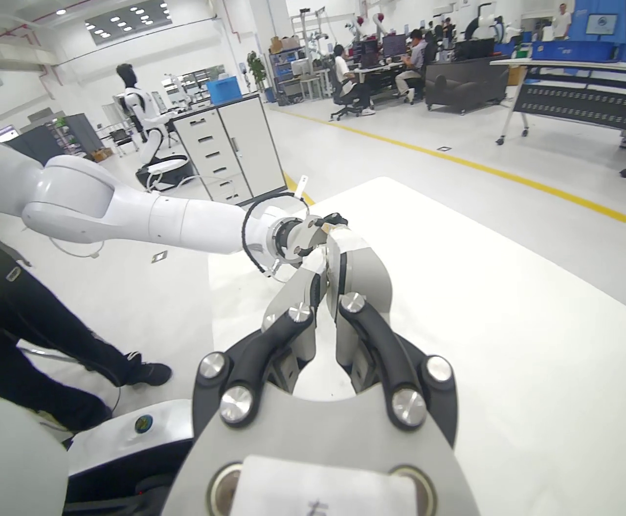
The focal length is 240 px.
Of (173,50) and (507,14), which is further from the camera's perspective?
(173,50)

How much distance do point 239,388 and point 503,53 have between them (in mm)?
5665

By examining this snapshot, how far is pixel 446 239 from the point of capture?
483 millimetres

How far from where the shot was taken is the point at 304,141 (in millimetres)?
3886

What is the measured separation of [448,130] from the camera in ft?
9.79

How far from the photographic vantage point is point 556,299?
1.085 ft

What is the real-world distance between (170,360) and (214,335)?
106.6cm

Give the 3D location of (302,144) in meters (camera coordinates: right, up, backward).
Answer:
(-0.167, 1.675, -3.789)

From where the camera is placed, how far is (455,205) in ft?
5.63

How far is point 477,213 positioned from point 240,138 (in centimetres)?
211.7

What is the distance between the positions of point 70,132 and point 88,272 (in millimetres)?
3449

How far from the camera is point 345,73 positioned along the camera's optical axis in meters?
4.37

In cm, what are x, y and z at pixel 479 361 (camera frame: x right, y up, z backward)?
(21.9, -15.2, -29.9)

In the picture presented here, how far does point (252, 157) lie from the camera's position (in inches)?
93.13

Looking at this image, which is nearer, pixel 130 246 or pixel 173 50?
pixel 130 246

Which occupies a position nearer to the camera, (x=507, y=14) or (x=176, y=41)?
(x=507, y=14)

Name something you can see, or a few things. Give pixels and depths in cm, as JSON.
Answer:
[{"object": "tabletop", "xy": [464, 293], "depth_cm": 37.9}]

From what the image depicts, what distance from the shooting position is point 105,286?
1.80 m
